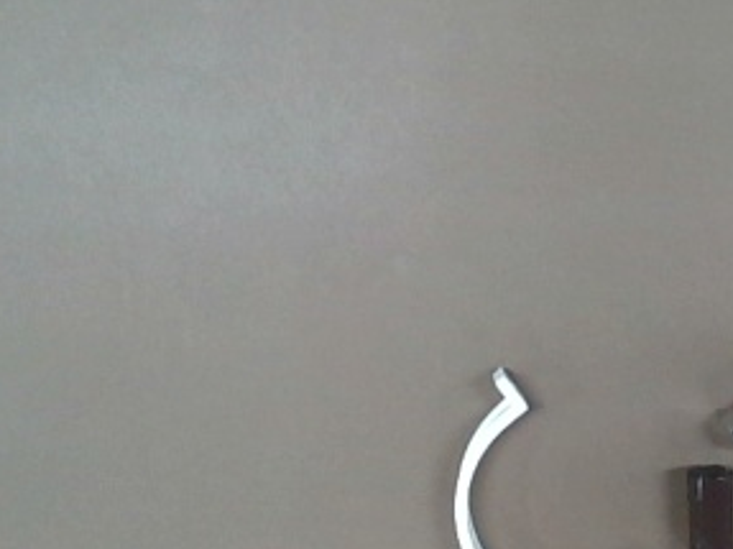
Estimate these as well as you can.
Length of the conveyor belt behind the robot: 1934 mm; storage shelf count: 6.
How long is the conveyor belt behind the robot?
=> The conveyor belt behind the robot is given as 1934 mm long.
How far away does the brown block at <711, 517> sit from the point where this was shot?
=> Roughly 578mm.
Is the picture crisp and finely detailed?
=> No, it looks soft and a bit grainy, with little fine detail.
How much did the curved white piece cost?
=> I can't tell what it cost from a photo.
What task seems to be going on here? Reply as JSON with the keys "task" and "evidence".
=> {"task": "unclear", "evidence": "A few objects lie on a plain surface, and nothing is seen being gripped or moved."}
